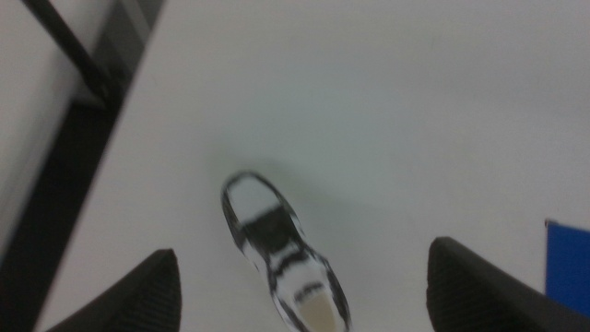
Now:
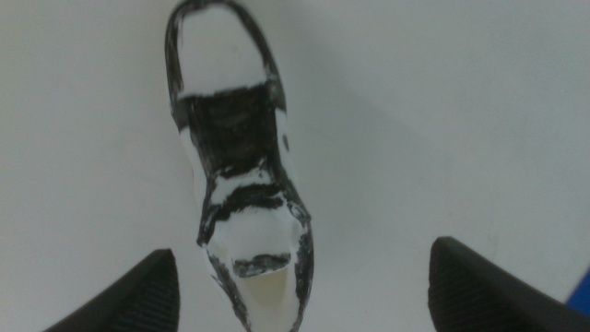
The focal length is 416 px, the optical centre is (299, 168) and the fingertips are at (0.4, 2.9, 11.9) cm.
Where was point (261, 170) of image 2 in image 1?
[291, 242]
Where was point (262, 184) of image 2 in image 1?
[294, 249]
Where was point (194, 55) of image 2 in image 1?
[240, 204]
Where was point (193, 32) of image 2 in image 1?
[237, 194]
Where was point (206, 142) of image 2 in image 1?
[258, 241]
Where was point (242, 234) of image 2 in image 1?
[293, 279]
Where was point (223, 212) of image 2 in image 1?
[278, 272]
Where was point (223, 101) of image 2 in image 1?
[261, 219]
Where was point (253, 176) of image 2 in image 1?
[288, 248]
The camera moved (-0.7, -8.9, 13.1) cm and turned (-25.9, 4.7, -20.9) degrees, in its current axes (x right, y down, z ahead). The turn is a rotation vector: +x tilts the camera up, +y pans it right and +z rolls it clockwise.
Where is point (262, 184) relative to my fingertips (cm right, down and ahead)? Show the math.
In image 1: (294, 249)
Lens distortion: small
Without the rotation = (294, 249) rotated by (25.9, -4.7, 20.9) degrees = (265, 48)
Shift in y = 48 - 184 = -136 px
Pixels from centre = 48 - 168 = -120 px
Depth = (focal length * move down - pixels from centre * move ahead) / shift = (416 * (-8.9) - (-120) * 13.1) / (-136) = (-3702.4 - (-1572)) / (-136) = -2130.4 / (-136) = 15.7 cm
Right of the camera = (x - centre x) * depth / focal length = (262 - 299) * 15.7 / 416 = -1.4 cm
Down from the camera = (y - centre y) * depth / focal length = (184 - 168) * 15.7 / 416 = 0.6 cm
From the fingertips = (right, down, depth) - fingertips = (-1.4, 0.6, 15.7) - (0.4, 2.9, 11.9) = (-1.8, -2.3, 3.8) cm
Between the fingers? no
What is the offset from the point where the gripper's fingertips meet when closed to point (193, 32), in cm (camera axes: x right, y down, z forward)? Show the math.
In image 1: (237, 194)
Lens distortion: small
Without the rotation = (237, 194) rotated by (25.9, -4.7, 20.9) degrees = (226, -34)
Shift in y = -34 - 32 = -66 px
Pixels from centre = -34 - 168 = -202 px
Depth = (focal length * move down - pixels from centre * move ahead) / shift = (416 * (-8.9) - (-202) * 13.1) / (-66) = (-3702.4 - (-2646.2)) / (-66) = -1056.2 / (-66) = 16.0 cm
Right of the camera = (x - centre x) * depth / focal length = (193 - 299) * 16.0 / 416 = -4.1 cm
Down from the camera = (y - centre y) * depth / focal length = (32 - 168) * 16.0 / 416 = -5.2 cm
From the fingertips = (right, down, depth) - fingertips = (-4.1, -5.2, 16.0) - (0.4, 2.9, 11.9) = (-4.5, -8.1, 4.1) cm
Between the fingers? no
